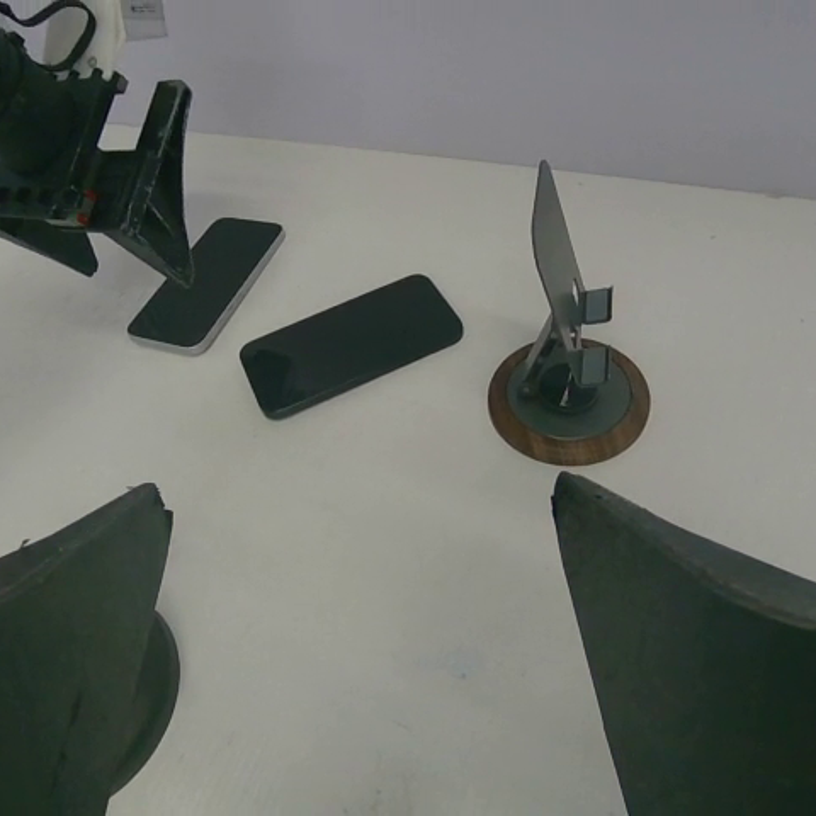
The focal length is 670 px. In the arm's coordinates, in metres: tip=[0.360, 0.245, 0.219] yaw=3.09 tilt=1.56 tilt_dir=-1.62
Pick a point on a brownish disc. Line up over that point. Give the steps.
Brownish disc: pixel (544, 449)
Going straight down, the gripper lands at: (449, 728)
Error right in the picture ≈ 0.066 m
Error up in the picture ≈ 0.143 m
Picture right, in the arm's axes = (cos(yaw), sin(yaw)) = (cos(3.09), sin(3.09)) = (-0.999, 0.052)
Picture up, in the arm's axes = (-sin(yaw), cos(yaw)) = (-0.052, -0.999)
Move = error right · picture right + error up · picture up = 0.066 · (-0.999, 0.052) + 0.143 · (-0.052, -0.999) = (-0.073, -0.139) m
New position = tip + move = (0.360, 0.245) + (-0.073, -0.139) = (0.287, 0.106) m
Length of the move = √((-0.073)² + (-0.139)²) = 0.157 m
Lined up to begin with (within 0.02 m)? 0.157 ≥ 0.02, so no
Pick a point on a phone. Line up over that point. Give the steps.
Phone: pixel (371, 335)
Going straight down, the gripper lands at: (449, 728)
Error right in the picture ≈ -0.034 m
Error up in the picture ≈ 0.250 m
Picture right, in the arm's axes = (cos(yaw), sin(yaw)) = (cos(3.09), sin(3.09)) = (-0.999, 0.052)
Picture up, in the arm's axes = (-sin(yaw), cos(yaw)) = (-0.052, -0.999)
Move = error right · picture right + error up · picture up = -0.034 · (-0.999, 0.052) + 0.250 · (-0.052, -0.999) = (0.021, -0.252) m
New position = tip + move = (0.360, 0.245) + (0.021, -0.252) = (0.381, -0.007) m
Length of the move = √(0.021² + (-0.252)²) = 0.253 m
Lined up to begin with (within 0.02 m)? 0.253 ≥ 0.02, so no
